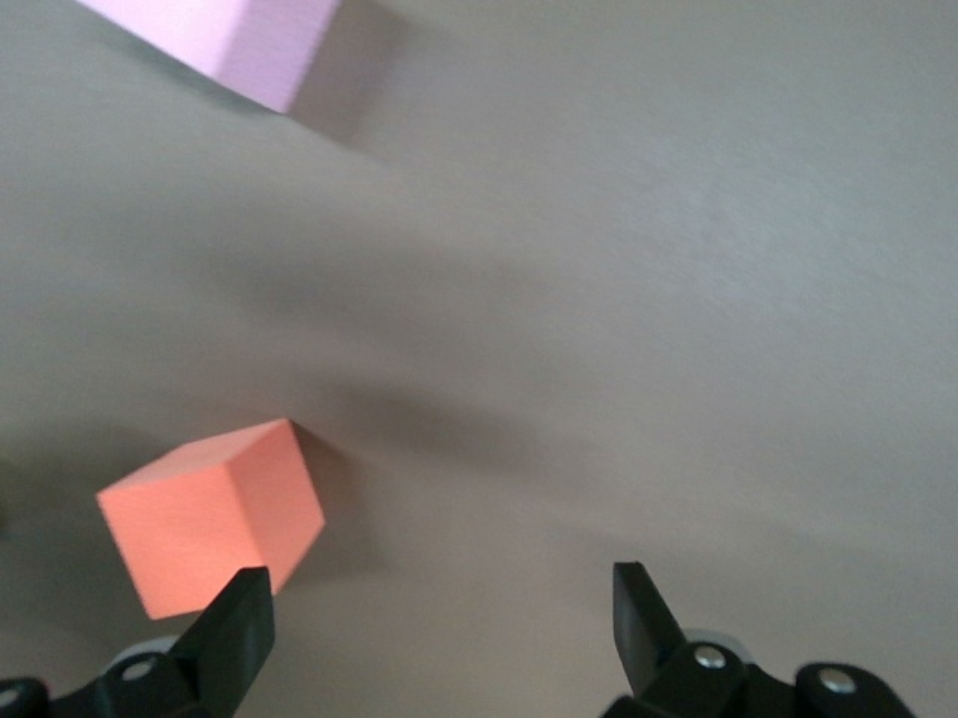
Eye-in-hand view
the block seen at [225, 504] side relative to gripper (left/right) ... left
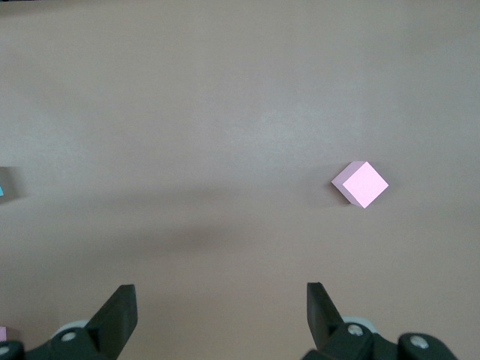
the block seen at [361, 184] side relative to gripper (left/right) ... right
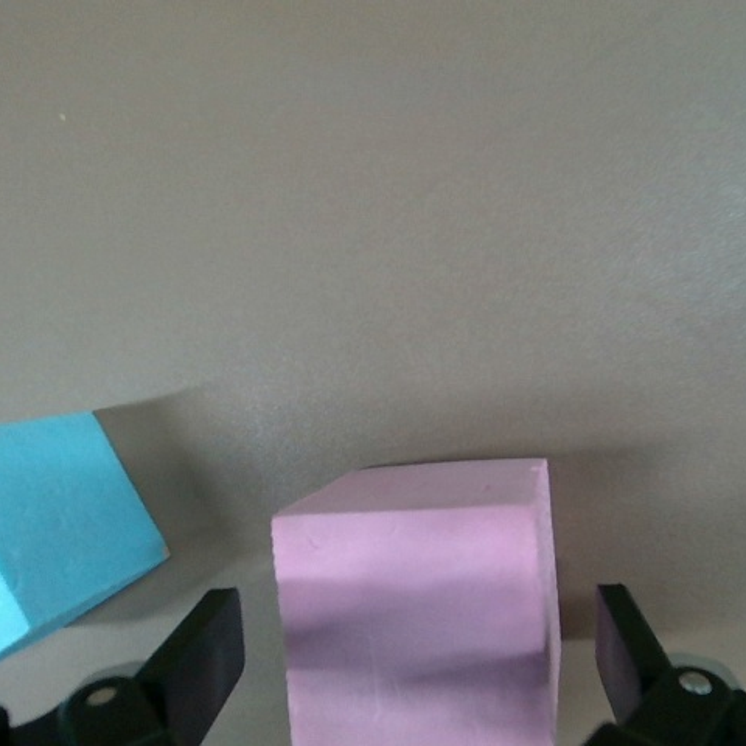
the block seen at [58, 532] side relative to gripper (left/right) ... left
